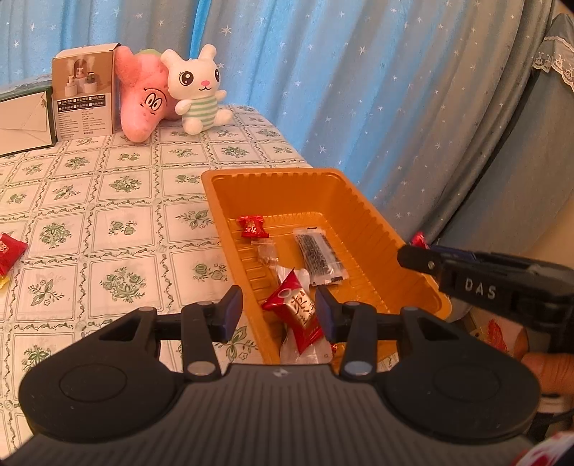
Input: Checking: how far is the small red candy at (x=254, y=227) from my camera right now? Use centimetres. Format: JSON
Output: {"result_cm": 33.6}
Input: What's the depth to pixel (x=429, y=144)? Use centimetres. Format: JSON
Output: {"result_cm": 93.0}
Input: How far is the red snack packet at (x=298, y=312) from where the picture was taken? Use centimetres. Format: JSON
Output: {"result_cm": 22.0}
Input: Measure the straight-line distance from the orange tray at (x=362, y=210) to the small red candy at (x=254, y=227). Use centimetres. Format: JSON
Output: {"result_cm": 15.1}
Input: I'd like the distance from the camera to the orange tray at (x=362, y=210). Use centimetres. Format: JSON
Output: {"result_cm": 36.0}
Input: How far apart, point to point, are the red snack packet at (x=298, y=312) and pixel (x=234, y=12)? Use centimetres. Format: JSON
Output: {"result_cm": 70.5}
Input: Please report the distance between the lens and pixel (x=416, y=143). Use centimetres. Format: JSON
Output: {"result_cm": 95.4}
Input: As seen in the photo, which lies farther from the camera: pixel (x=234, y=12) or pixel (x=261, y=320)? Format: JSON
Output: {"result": "pixel (x=234, y=12)"}
